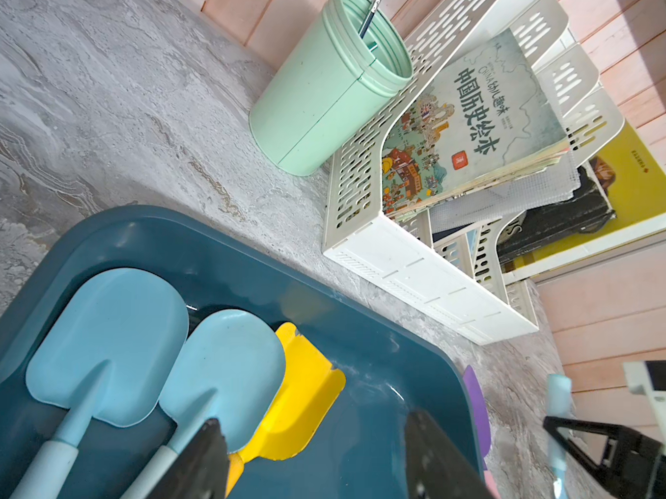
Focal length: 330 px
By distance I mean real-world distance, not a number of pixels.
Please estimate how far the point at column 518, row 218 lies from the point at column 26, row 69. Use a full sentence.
Going straight from the point at column 518, row 218 to the point at column 26, row 69 covers 564 mm.
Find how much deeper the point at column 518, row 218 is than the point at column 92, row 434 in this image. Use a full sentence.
Along the optical axis, the point at column 518, row 218 is offset behind the point at column 92, row 434 by 305 mm.
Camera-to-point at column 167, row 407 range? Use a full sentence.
The estimated depth of the point at column 167, row 407 from the camera is 207 mm.
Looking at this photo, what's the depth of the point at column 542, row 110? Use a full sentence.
From where the picture was taken, the point at column 542, row 110 is about 308 mm away.
